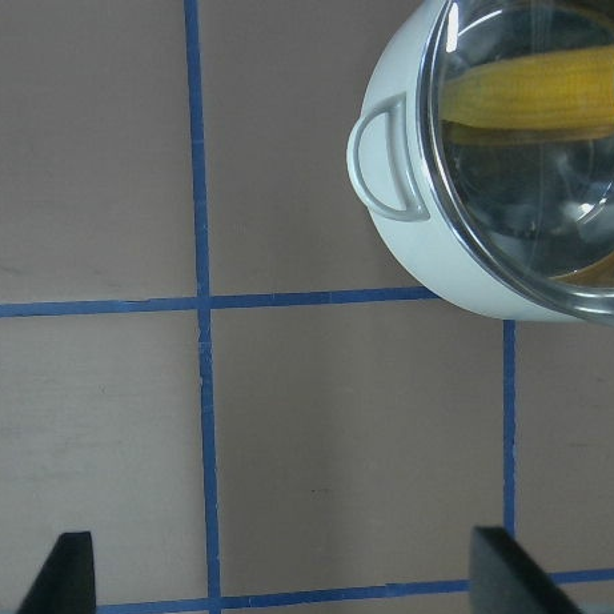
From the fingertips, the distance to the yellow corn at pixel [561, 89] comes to 14 inches.
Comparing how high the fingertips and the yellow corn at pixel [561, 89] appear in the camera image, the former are lower.
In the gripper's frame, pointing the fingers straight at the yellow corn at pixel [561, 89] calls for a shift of 8 inches to the right and 7 inches up.
